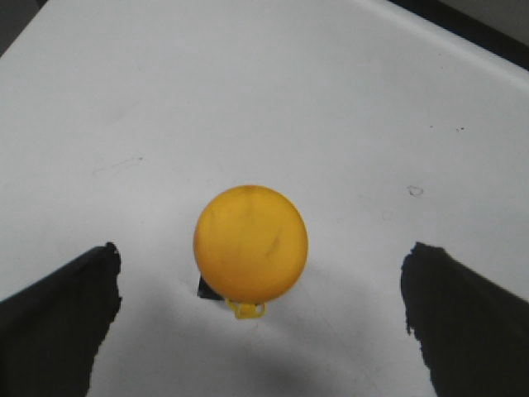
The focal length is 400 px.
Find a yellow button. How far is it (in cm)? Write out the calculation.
Pixel: (250, 244)
Edges: (246, 303), (255, 185)
Span in the image = sqrt((255 - 246)**2 + (303 - 185)**2) = 118 px
Physical span ~ 3.9 cm
Distance = focal length * physical span / span in the image = 400 * 3.9 / 118 = 13.2 cm
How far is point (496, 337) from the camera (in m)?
0.078
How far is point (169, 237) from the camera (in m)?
0.200
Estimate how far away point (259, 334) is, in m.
0.194
